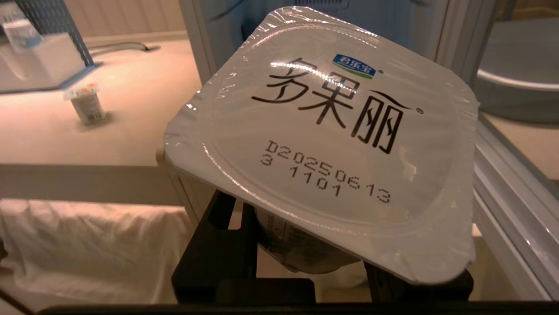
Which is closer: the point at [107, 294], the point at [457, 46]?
point at [457, 46]
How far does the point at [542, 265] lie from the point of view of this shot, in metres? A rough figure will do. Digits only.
0.20
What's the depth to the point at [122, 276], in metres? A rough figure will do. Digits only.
0.83
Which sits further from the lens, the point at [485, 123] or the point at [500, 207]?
point at [485, 123]
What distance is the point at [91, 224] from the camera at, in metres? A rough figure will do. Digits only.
0.82
